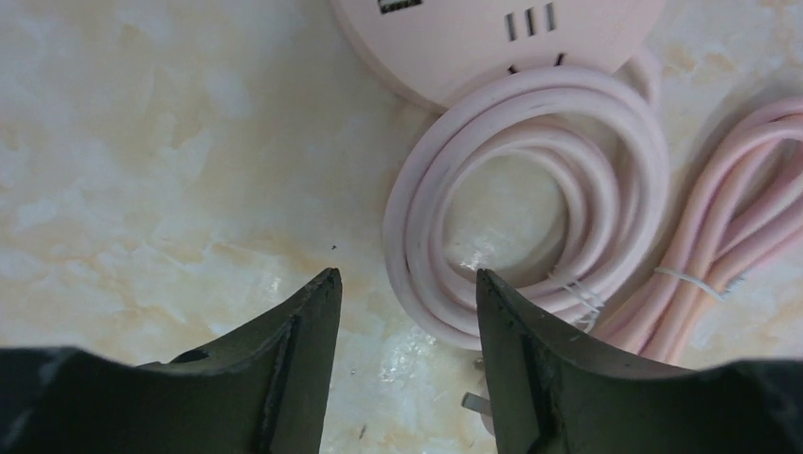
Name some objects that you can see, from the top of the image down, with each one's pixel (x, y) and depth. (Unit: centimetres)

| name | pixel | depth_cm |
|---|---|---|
| pink round plastic device | [434, 53] | 12.1 |
| coiled pink tube | [613, 224] | 15.4 |
| coiled pink tube | [716, 247] | 16.7 |

